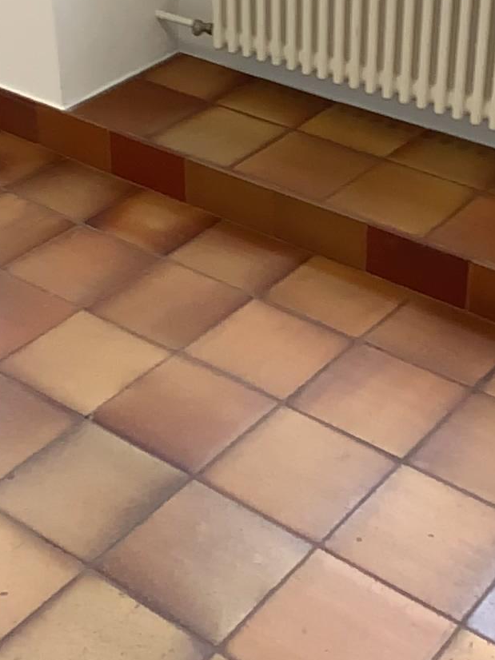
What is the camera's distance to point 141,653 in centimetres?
188

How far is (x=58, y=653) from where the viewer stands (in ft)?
6.15

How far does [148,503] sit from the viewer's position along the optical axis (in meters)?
2.13

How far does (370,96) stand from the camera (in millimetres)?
2945

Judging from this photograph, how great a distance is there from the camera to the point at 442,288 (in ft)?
8.49

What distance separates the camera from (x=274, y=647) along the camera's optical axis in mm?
1881

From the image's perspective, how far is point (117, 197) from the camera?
117 inches

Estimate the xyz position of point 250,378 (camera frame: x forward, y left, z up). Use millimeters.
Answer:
(2405, -5, -88)

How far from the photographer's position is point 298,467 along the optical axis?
2.20m

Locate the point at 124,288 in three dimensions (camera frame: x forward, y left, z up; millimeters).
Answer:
(2658, 257, 88)

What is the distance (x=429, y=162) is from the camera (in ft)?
9.45
